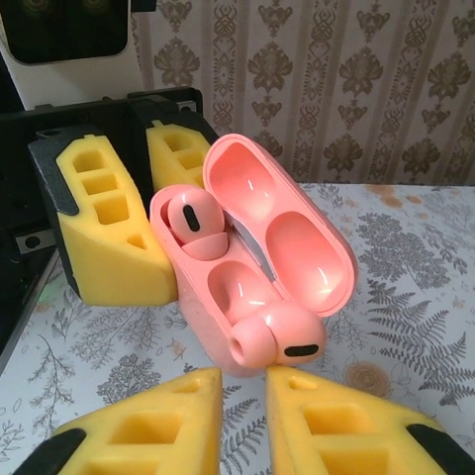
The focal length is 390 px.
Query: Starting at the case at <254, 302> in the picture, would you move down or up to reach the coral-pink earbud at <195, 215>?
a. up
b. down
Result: a
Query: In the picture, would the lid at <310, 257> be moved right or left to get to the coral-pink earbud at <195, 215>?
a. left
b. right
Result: a
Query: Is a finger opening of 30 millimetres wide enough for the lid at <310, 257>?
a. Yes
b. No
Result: a
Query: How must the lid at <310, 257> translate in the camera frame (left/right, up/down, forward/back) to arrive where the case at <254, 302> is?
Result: Left: 15 millimetres / down: 12 millimetres / forward: 2 millimetres.
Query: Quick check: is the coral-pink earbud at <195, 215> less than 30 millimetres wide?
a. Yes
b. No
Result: a
